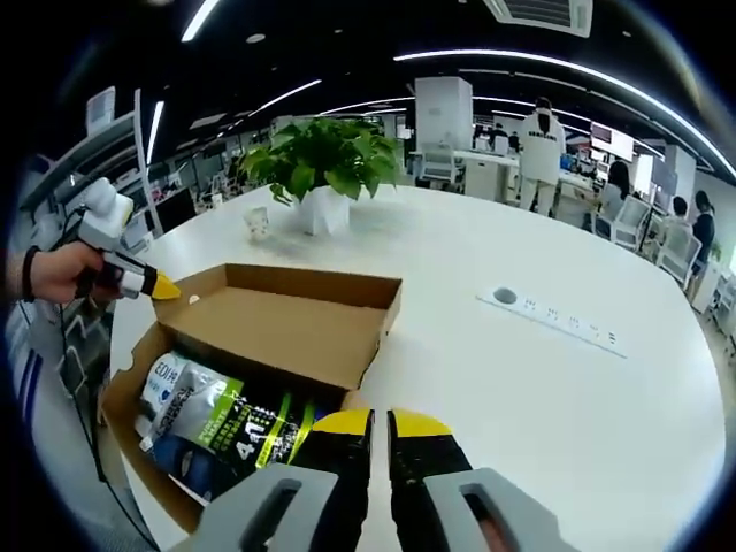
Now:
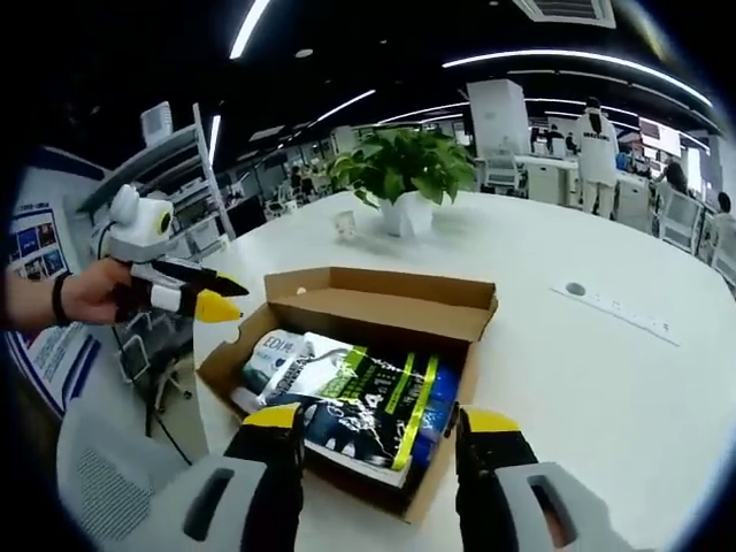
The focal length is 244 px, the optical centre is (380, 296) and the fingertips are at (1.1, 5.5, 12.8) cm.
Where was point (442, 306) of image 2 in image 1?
[339, 308]
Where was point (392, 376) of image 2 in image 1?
[266, 421]
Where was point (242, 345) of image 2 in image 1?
[136, 372]
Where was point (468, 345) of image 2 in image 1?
[345, 393]
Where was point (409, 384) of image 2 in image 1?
[282, 434]
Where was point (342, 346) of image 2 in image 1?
[219, 379]
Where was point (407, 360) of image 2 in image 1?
[283, 402]
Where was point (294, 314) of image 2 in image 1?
[179, 337]
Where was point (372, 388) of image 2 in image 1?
[243, 435]
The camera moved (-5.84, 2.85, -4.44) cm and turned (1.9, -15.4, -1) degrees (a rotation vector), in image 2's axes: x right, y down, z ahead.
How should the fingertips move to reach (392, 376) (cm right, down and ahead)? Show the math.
Match in image 1: (266, 421)
Lens distortion: too large to triangulate
Depth by eye ≈ 21.6 cm
Right of the camera ≈ 1.1 cm
Down from the camera ≈ 7.4 cm
From the fingertips = (right, down, depth) - fingertips = (1.1, 7.4, 21.6) - (1.1, 5.5, 12.8) = (0.0, 1.9, 8.8) cm
Between the fingers? no
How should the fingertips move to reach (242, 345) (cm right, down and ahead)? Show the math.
Match in image 1: (136, 372)
Lens distortion: too large to triangulate
Depth by eye ≈ 29.4 cm
Right of the camera ≈ -19.2 cm
Down from the camera ≈ 6.8 cm
From the fingertips = (right, down, depth) - fingertips = (-19.2, 6.8, 29.4) - (1.1, 5.5, 12.8) = (-20.3, 1.3, 16.6) cm
Between the fingers? no
